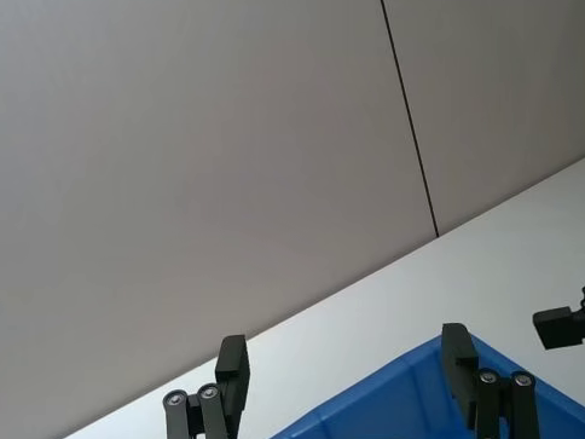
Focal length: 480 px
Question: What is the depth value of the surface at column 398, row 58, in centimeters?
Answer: 56.6 cm

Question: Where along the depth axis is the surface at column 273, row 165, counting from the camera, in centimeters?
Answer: 53.4 cm

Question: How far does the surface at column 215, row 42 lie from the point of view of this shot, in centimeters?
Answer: 48.2 cm

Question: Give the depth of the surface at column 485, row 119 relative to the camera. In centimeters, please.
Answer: 63.7 cm

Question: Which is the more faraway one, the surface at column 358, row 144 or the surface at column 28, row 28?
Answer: the surface at column 358, row 144

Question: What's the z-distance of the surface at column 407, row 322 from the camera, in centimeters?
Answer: 50.1 cm

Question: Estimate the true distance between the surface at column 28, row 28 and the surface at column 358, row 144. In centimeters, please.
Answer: 35.7 cm

